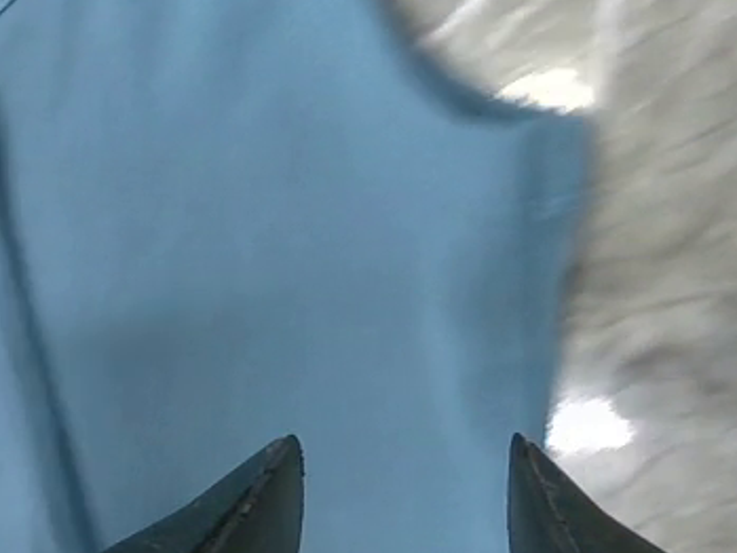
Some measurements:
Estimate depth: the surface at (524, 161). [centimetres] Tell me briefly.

The surface at (524, 161) is at a depth of 19 cm.

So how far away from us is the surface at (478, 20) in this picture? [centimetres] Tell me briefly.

The distance from the camera to the surface at (478, 20) is 19 cm.

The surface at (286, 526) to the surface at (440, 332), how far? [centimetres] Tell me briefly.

The surface at (286, 526) and the surface at (440, 332) are 8 cm apart.

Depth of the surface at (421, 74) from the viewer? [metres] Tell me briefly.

The distance from the camera to the surface at (421, 74) is 0.19 m.

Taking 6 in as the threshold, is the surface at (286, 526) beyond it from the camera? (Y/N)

N.

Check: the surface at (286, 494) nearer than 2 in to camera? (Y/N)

N.

